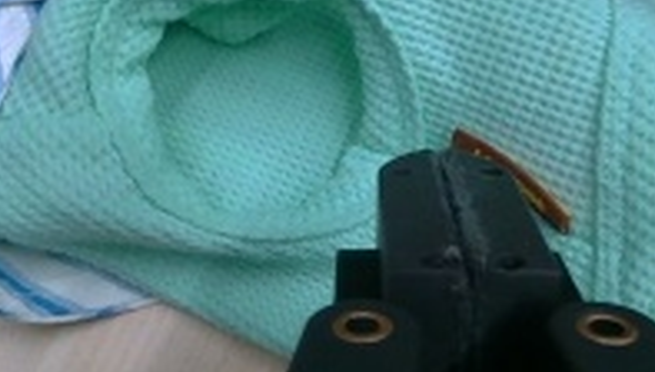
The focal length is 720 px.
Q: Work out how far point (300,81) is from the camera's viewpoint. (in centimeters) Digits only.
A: 17.7
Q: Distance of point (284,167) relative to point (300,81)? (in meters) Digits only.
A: 0.022
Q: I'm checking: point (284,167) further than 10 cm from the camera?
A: yes
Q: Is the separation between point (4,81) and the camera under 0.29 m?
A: yes
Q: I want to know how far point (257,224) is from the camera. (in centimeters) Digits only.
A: 15.8
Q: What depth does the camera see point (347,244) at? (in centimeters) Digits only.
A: 15.3
